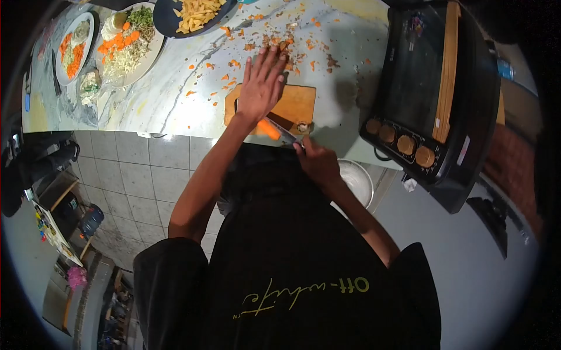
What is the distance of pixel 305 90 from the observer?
42.8cm

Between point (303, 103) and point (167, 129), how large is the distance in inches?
14.93

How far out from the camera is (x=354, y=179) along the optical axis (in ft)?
4.42

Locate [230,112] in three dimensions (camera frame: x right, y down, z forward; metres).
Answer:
(-0.111, -0.155, 0.420)

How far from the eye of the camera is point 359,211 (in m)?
0.36

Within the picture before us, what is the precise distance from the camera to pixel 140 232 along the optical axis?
177.4cm

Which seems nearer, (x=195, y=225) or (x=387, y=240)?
(x=195, y=225)

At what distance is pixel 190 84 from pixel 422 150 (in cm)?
55.2

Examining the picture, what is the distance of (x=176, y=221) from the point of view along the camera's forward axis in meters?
0.24

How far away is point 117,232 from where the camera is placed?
67.56 inches

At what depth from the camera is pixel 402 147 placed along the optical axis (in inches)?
12.76

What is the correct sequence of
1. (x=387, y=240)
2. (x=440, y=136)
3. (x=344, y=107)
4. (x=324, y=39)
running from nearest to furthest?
(x=440, y=136), (x=387, y=240), (x=324, y=39), (x=344, y=107)

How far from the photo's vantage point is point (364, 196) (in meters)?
1.26

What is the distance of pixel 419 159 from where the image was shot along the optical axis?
280mm

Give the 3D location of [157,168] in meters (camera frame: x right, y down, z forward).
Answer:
(-1.080, -0.057, 1.400)

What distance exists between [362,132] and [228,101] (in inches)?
15.92

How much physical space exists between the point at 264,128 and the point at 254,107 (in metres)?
0.08

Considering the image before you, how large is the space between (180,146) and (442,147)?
5.206 feet

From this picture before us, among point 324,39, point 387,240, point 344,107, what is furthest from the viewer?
point 344,107

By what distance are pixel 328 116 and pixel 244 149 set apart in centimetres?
29.6

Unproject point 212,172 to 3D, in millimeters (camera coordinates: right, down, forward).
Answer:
(-103, -4, 286)

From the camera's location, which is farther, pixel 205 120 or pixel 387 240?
pixel 205 120

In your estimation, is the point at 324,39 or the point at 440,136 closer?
the point at 440,136
